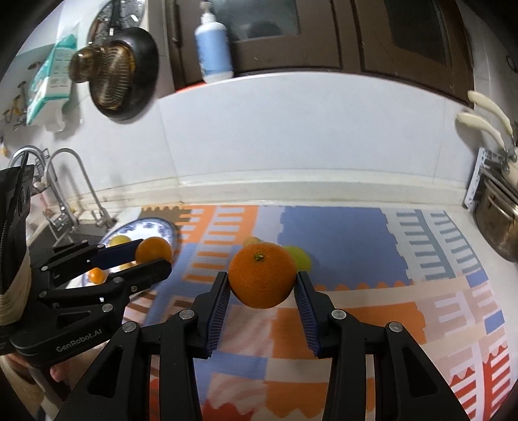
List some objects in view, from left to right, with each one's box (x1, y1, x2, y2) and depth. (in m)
- metal faucet: [42, 148, 115, 229]; 0.403 m
- blue and white plate: [68, 218, 177, 288]; 0.361 m
- green fruit: [284, 245, 312, 272]; 0.212 m

